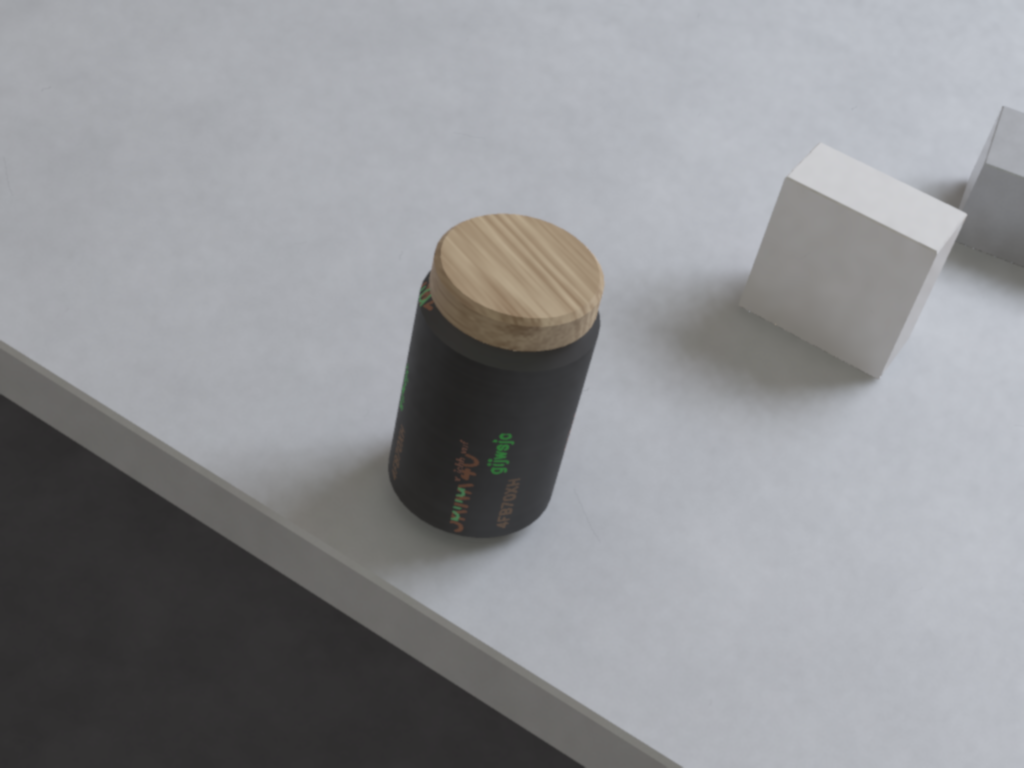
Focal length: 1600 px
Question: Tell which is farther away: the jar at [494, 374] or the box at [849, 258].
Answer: The box

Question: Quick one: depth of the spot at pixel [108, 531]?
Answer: Around 54.9 inches

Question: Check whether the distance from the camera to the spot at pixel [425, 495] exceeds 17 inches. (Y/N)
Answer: Y

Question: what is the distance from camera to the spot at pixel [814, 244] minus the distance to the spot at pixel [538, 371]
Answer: Around 6.1 inches

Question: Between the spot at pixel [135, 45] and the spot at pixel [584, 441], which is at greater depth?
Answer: The spot at pixel [135, 45]

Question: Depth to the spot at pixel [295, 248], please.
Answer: Around 27.8 inches

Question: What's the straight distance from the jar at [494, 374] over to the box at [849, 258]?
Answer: Around 8.6 inches

